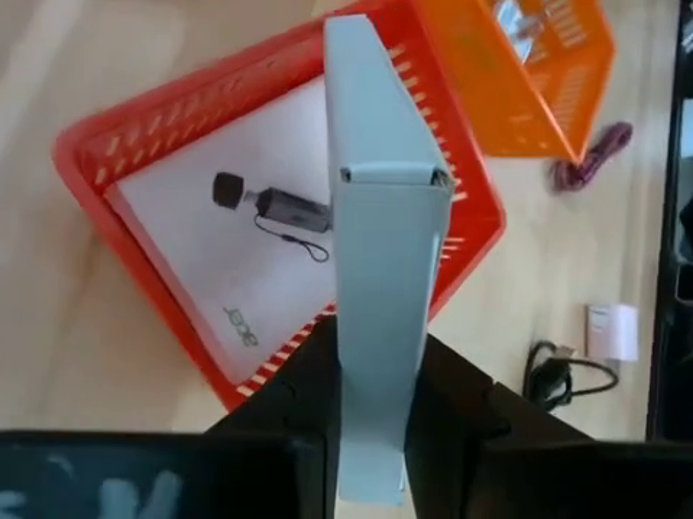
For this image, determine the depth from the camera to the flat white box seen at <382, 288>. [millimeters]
about 70 mm

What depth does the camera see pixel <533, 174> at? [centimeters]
about 35.1 cm

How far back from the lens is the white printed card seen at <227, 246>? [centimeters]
about 15.4 cm

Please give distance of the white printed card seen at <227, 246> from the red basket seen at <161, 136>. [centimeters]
about 4.0 cm

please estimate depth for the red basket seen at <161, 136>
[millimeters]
about 134 mm

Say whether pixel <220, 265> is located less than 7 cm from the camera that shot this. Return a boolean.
false

